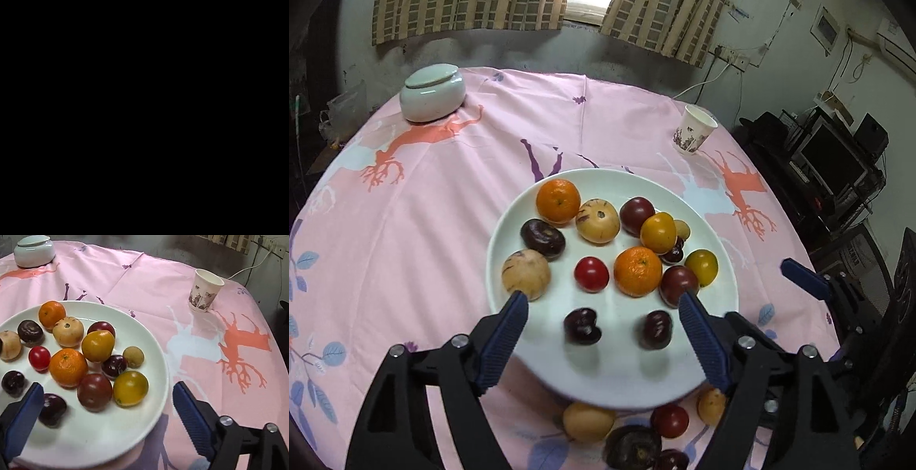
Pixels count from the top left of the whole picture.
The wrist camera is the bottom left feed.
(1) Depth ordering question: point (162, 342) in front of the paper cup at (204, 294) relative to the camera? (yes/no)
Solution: Yes.
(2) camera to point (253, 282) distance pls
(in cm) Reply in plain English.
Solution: From the viewpoint of this photo, point (253, 282) is 94.4 centimeters away.
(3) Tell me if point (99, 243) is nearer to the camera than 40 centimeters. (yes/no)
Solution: No.
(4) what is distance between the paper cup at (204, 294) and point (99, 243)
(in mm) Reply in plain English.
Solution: The 3D distance between the paper cup at (204, 294) and point (99, 243) comes to 954 millimeters.
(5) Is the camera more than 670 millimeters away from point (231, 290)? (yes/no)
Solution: No.
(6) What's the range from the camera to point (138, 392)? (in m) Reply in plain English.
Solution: Along the camera's viewing axis, point (138, 392) is 0.194 meters out.
